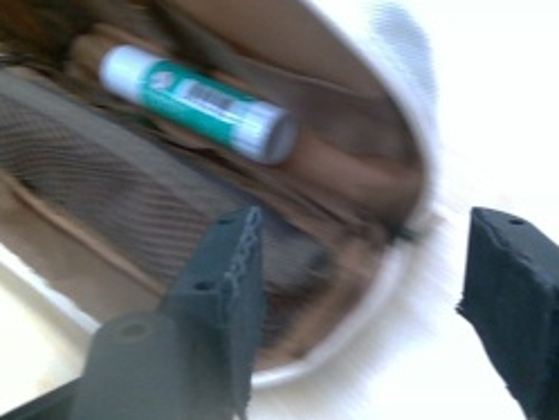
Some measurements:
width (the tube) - 2.2 cm.
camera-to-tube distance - 20.8 cm.
